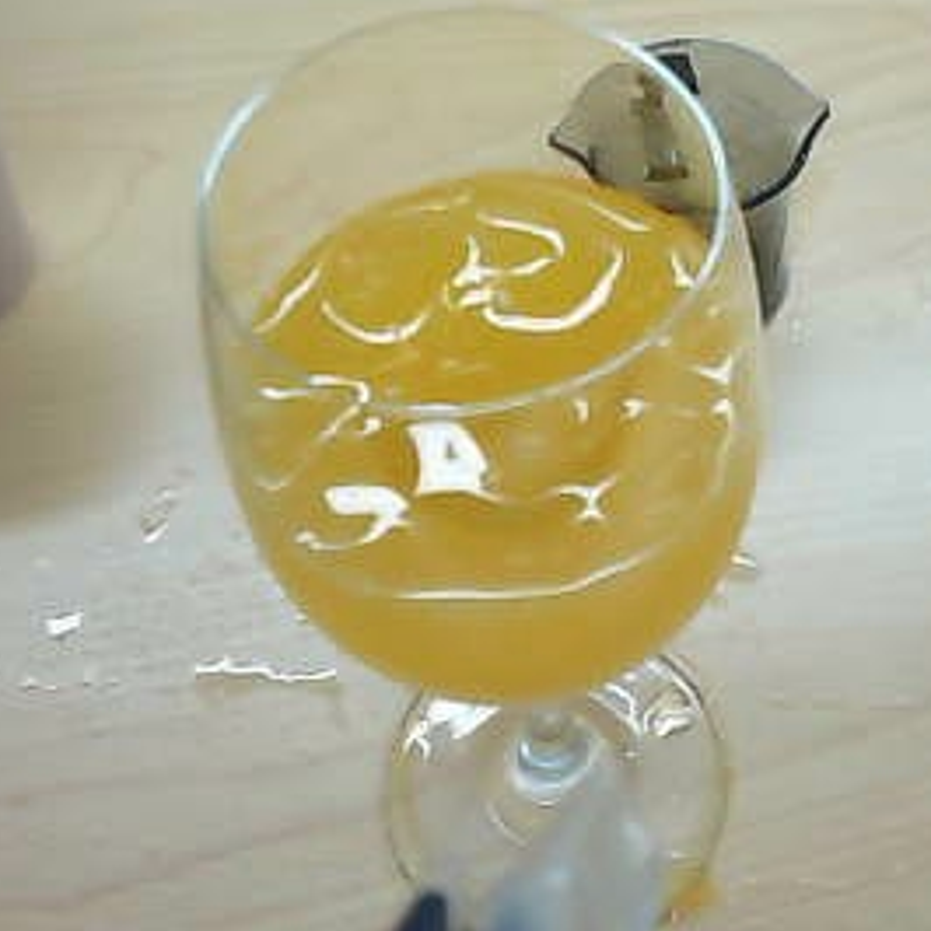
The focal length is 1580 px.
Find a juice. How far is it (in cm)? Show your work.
Position in the image: (498, 432)
Opposite edges: (231, 446), (756, 429)
Size in the image = √((756 − 231)² + (446 − 429)²) = 525 px
Physical size ≈ 7.3 cm
Depth = focal length × physical size / size in the image = 1580 × 7.3 / 525 = 22.0 cm
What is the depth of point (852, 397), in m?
0.409
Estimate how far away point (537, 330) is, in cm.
22.3
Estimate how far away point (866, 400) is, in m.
0.408
